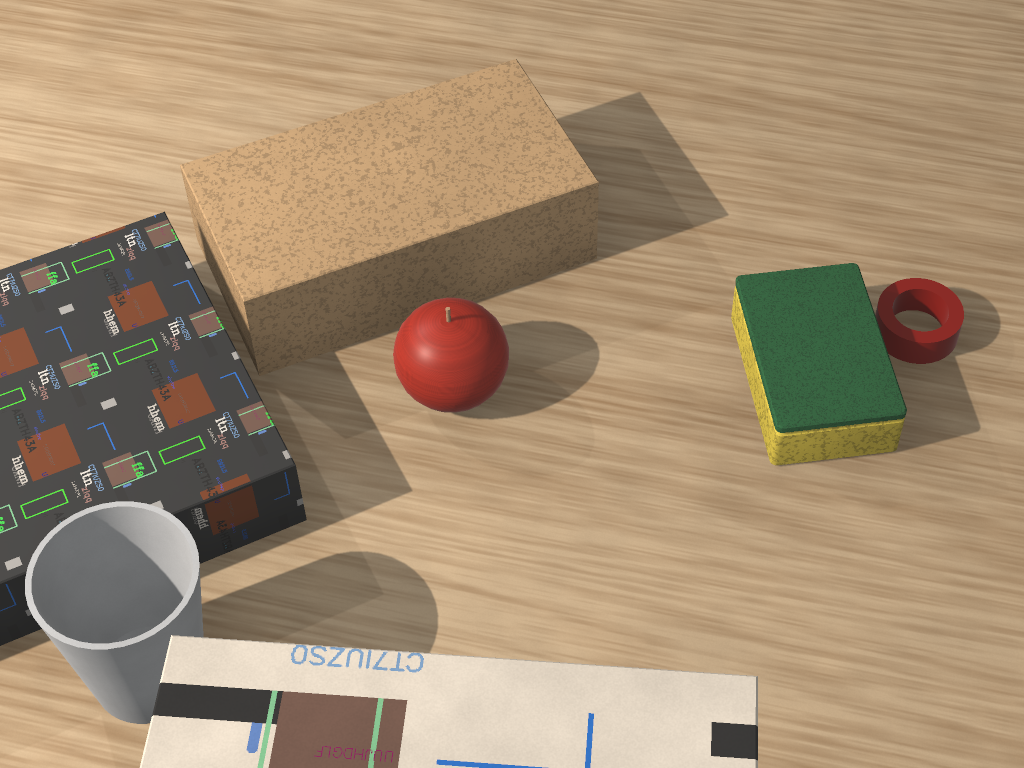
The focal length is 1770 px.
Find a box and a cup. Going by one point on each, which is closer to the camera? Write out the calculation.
Box: at (391, 213), depth ≈ 100.3 cm
Cup: at (117, 599), depth ≈ 89.2 cm
Comparison: 89.2 < 100.3
Answer: cup
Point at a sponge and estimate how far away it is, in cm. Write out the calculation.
Position in the image: (817, 364)
Edge pixels: (749, 381), (884, 345)
Size in the image = √((884 - 749)² + (381 - 345)²) = 140 px
True size ≈ 7.6 cm
Depth = focal length · true size / size in the image = 1770 · 7.6 / 140 = 96.1 cm
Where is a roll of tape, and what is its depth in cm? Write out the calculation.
Position in the image: (928, 303)
Edge pixels: (876, 310), (959, 331)
Size in the image = √((959 - 876)² + (331 - 310)²) = 86 px
True size ≈ 4.8 cm
Depth = focal length · true size / size in the image = 1770 · 4.8 / 86 = 98.8 cm
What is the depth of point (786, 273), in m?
1.010
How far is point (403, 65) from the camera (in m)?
1.179
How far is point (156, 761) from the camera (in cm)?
55.6
